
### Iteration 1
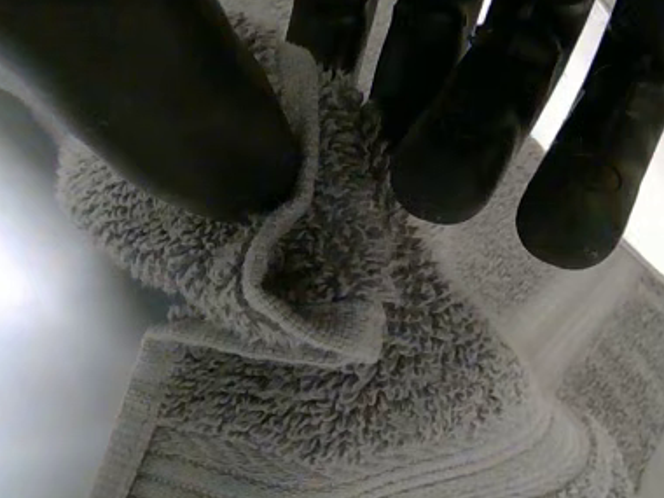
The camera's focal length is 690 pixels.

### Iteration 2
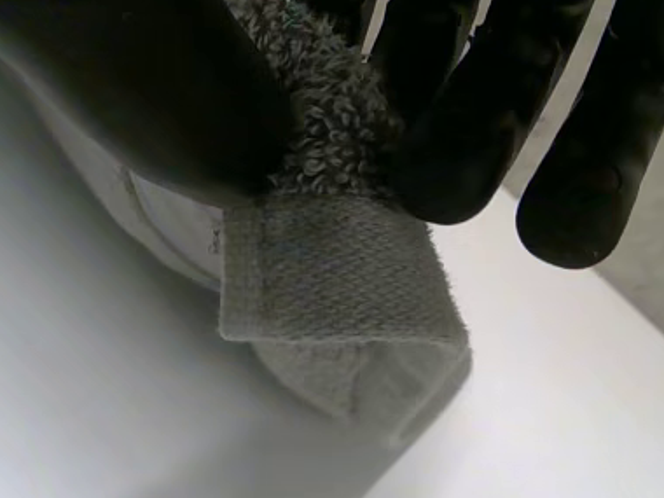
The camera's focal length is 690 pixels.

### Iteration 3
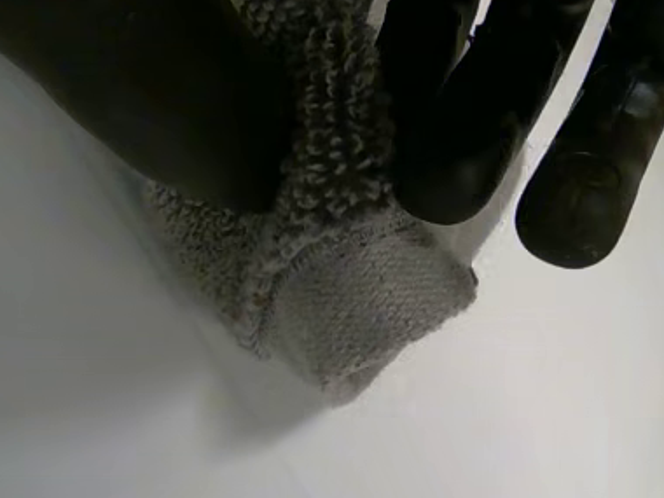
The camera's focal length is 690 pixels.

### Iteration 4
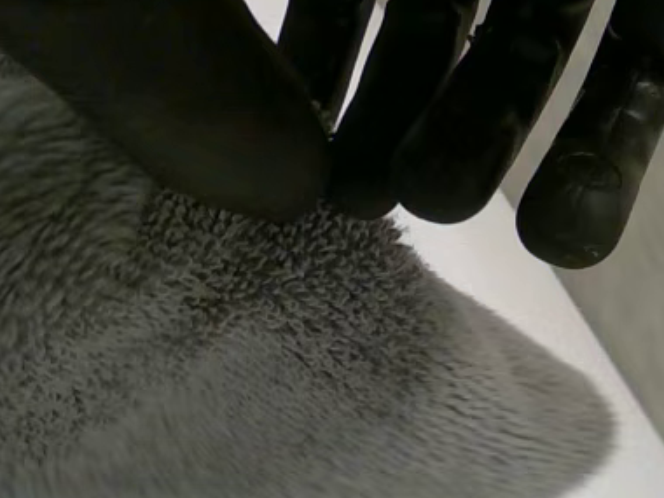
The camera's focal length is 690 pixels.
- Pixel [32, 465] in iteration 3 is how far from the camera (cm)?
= 11.7
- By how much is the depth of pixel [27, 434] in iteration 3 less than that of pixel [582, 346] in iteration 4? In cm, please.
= 47.8
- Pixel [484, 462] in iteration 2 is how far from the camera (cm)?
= 38.8
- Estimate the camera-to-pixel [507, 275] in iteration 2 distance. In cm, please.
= 58.0
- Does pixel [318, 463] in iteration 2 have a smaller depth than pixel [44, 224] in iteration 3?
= No.
